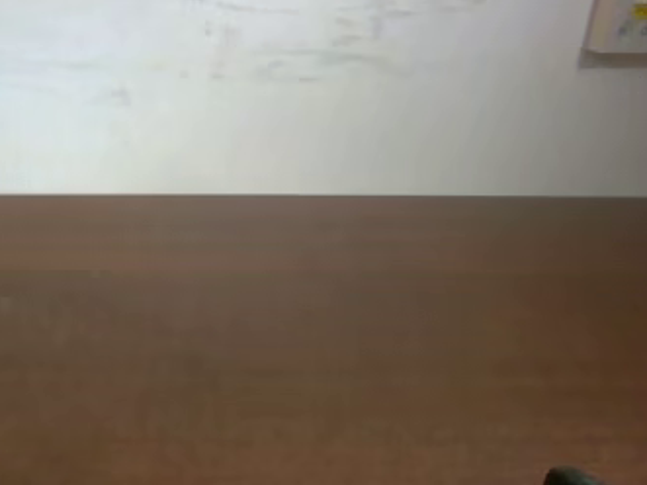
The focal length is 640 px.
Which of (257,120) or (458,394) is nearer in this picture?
(458,394)

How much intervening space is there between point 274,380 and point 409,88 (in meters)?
0.341

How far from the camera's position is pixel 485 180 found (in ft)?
2.192

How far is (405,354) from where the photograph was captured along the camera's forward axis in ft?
1.382

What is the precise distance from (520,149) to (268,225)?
265 millimetres

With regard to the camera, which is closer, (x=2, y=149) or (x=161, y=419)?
(x=161, y=419)

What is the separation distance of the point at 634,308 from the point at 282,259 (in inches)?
10.36

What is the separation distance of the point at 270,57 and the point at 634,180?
38.8cm

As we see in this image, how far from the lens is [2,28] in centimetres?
53.4

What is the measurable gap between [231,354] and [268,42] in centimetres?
30.6

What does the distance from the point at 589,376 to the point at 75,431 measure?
0.313 m

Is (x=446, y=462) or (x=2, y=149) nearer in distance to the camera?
(x=446, y=462)

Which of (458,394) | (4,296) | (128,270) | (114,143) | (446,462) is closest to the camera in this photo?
(446,462)

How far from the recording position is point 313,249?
0.543 m

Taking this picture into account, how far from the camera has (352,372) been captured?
15.70 inches

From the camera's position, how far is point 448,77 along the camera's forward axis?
61.6cm

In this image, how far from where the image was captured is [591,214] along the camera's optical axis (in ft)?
2.132

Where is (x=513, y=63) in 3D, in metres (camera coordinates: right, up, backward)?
(0.170, 0.163, -0.619)

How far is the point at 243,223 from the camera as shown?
0.577m

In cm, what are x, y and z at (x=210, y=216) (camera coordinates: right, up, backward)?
(-10.8, 2.5, -58.9)

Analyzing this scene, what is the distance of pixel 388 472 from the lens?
0.327m

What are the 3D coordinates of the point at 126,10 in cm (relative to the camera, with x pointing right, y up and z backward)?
(-17.4, 20.3, -54.5)

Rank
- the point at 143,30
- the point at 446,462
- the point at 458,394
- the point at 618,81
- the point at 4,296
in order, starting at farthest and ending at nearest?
the point at 618,81
the point at 143,30
the point at 4,296
the point at 458,394
the point at 446,462
